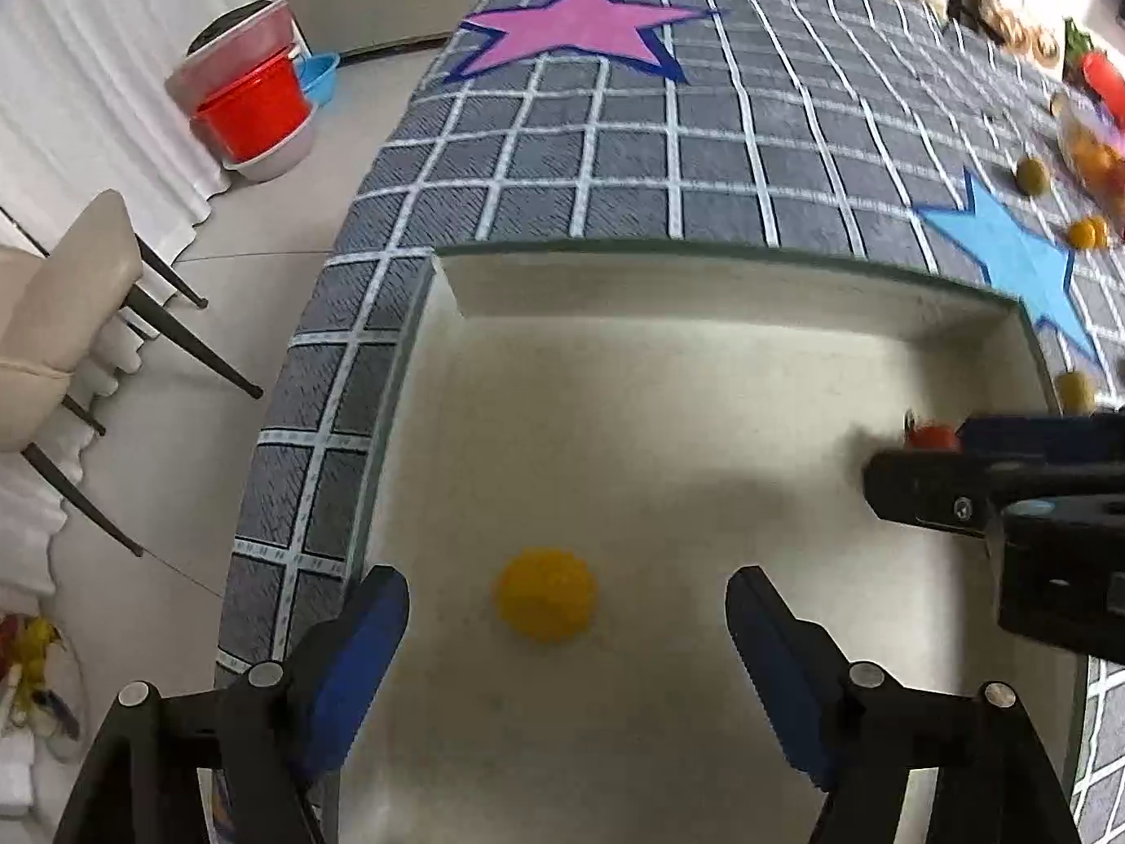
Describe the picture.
Black gripper jaws with blue pads reach over a pale box on a checked cloth, with a second gripper working at the right.
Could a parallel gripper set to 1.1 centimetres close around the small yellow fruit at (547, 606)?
No.
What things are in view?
A shallow box with small round items, star cutouts, a checked tablecloth, a chair, stacked basins, a curtain and black gripper parts are in view.
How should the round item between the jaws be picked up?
Gently, gripping both sides evenly.
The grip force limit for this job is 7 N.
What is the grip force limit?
7 N
